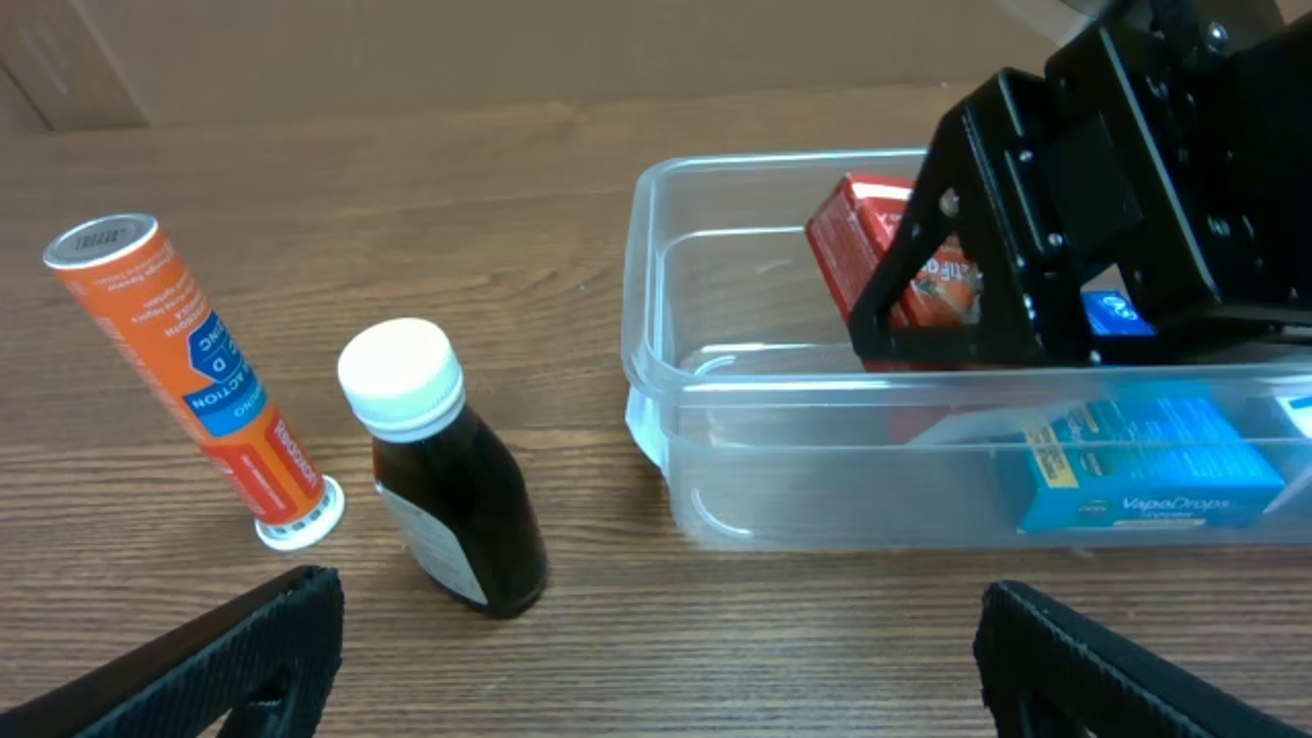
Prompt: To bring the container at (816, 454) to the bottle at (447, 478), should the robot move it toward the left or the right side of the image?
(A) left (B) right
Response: A

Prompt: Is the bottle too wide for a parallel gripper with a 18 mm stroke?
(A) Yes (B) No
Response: A

